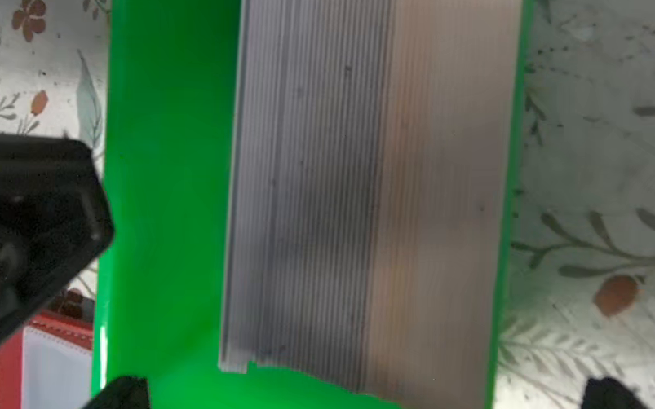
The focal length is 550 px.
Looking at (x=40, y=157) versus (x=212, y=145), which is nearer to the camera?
(x=40, y=157)

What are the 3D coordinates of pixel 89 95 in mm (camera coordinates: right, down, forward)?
(-81, -36, 190)

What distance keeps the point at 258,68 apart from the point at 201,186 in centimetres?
5.7

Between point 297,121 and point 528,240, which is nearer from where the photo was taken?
point 297,121

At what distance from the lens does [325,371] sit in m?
0.114

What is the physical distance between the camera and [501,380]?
0.146 metres

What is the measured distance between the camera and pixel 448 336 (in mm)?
101

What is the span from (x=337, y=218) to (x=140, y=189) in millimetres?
59

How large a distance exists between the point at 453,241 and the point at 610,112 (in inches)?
2.21

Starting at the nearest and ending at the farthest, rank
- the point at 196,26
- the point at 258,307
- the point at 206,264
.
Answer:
the point at 258,307 → the point at 196,26 → the point at 206,264

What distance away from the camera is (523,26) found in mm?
85

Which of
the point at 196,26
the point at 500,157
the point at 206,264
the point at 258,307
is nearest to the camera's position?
the point at 500,157

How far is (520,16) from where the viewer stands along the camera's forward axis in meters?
0.083

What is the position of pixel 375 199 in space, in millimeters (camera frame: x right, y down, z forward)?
(9, -1, 101)

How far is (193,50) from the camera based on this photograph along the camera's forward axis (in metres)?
0.142

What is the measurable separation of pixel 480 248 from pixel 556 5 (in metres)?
0.064

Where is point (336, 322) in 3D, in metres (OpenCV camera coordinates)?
(0.002, 0.020, 0.110)

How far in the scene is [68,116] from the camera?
0.642 feet

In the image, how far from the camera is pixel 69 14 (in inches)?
7.41

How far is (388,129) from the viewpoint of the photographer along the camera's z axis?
0.097 meters

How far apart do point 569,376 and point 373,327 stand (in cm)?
6.1

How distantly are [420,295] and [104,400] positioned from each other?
5.3 centimetres

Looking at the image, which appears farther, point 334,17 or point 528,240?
point 528,240
